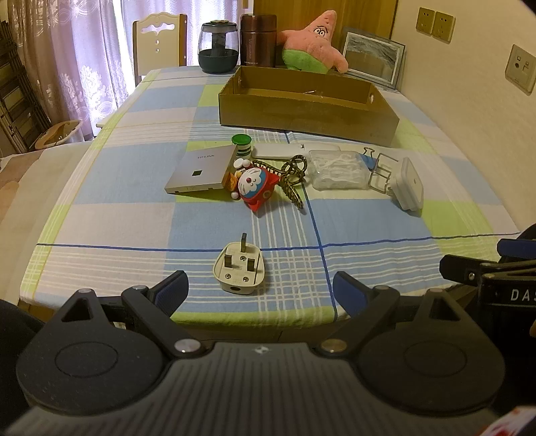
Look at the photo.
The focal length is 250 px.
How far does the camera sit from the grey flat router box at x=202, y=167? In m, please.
0.326 meters
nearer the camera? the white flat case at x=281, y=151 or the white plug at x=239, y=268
The white plug
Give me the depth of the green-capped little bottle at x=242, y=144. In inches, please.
14.0 inches
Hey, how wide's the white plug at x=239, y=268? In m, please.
0.052 meters
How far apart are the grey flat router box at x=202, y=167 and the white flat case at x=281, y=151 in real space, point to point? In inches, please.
5.1 inches
